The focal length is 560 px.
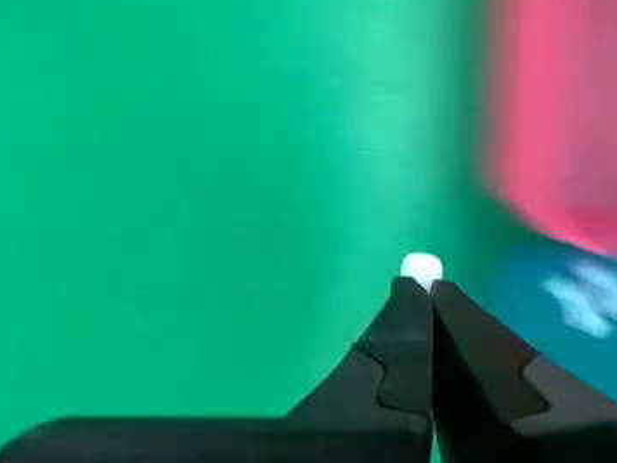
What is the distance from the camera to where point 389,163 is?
220 mm

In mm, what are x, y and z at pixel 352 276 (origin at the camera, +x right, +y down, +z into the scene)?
(18, 18, 225)

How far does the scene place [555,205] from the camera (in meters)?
0.22

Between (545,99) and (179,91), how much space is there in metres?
0.14

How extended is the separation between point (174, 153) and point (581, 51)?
16.5cm

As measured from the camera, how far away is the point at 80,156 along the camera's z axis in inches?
8.46

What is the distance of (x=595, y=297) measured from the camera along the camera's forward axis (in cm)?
22.9

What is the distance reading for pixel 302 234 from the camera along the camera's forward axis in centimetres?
22.2

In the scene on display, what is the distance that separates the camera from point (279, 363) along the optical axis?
229mm

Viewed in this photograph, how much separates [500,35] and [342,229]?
0.324 feet

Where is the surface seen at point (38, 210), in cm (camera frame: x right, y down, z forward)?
(-9.7, -0.8, 21.7)

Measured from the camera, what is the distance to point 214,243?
221mm

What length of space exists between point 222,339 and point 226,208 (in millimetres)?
51

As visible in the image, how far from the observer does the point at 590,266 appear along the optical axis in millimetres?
228
